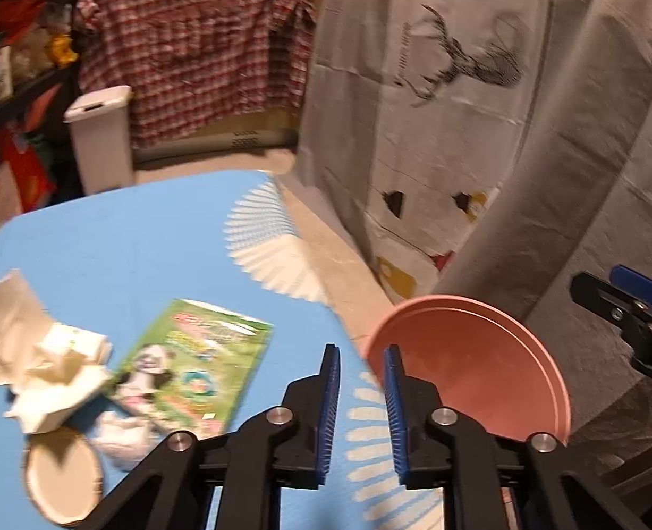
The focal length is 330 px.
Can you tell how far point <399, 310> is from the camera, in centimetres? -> 34.9
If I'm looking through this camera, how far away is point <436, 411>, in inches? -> 2.9
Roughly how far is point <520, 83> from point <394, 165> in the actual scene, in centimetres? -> 30.1
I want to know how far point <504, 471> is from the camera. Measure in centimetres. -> 5.6
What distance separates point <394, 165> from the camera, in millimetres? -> 604
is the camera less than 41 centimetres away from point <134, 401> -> yes
